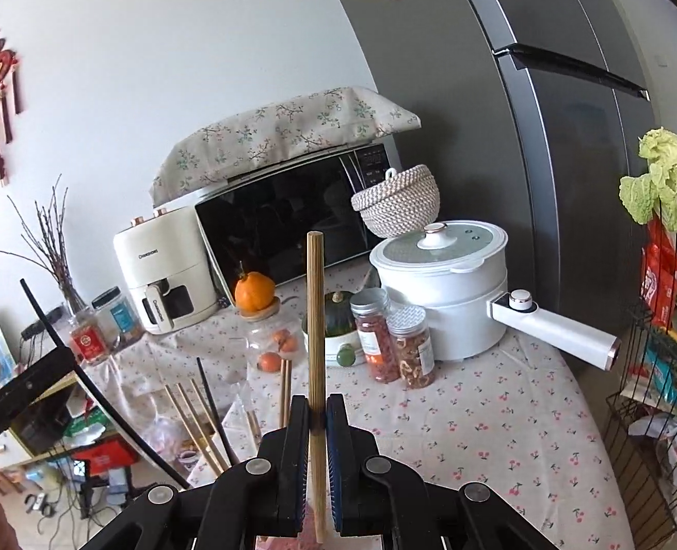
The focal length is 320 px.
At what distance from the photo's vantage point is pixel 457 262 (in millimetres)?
410

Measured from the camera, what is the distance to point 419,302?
0.453 meters

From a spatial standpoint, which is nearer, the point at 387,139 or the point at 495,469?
the point at 495,469

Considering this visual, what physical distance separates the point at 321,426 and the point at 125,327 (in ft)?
2.679

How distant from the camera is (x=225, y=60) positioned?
0.807 m

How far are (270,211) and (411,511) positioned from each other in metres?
0.663

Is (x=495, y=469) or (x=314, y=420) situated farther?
(x=495, y=469)

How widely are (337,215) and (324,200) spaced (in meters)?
0.046

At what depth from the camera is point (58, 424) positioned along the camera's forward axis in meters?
0.685

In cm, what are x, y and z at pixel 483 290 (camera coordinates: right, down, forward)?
(21.2, 1.6, 43.0)

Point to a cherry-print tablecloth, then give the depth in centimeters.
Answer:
[472,424], 36.2 centimeters

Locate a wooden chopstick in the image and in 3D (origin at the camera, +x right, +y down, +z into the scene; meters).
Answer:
(315, 317), at (-0.008, 0.015, 0.112)

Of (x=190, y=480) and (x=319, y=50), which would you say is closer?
(x=190, y=480)

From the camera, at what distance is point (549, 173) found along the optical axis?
472mm

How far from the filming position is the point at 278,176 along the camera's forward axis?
2.130 ft

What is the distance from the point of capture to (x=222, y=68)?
814mm

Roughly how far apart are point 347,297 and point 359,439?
0.502 meters

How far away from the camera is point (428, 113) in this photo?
0.755m

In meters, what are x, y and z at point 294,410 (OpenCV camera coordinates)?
(-0.015, 0.047, 0.102)
